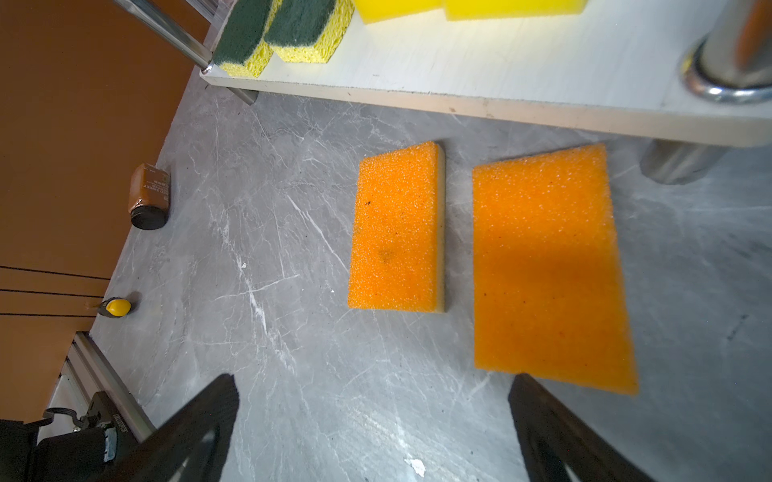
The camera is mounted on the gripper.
[request] With y measured downward from the top of the image, whose center has the higher y number, the small brown bottle at pixel (148, 191) or the rectangular orange-topped foam sponge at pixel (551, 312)?
[reply] the rectangular orange-topped foam sponge
[request] Would a block dropped immediately to the image-left of the rectangular orange-topped foam sponge crowd the space between the rectangular orange-topped foam sponge and the small brown bottle at pixel (148, 191)?
[reply] yes
[request] In the image, which direction should the rectangular orange-topped foam sponge be nudged to increase its distance from the small brown bottle at pixel (148, 191), left or right?
[reply] right
[request] Would a camera move just long enough to touch the small brown bottle at pixel (148, 191) be too short to touch the rectangular orange-topped foam sponge?
[reply] no
[request] If I tell someone to run a cable straight from the camera to one object, which needs more cable, the small brown bottle at pixel (148, 191) or the rectangular orange-topped foam sponge?
[reply] the small brown bottle
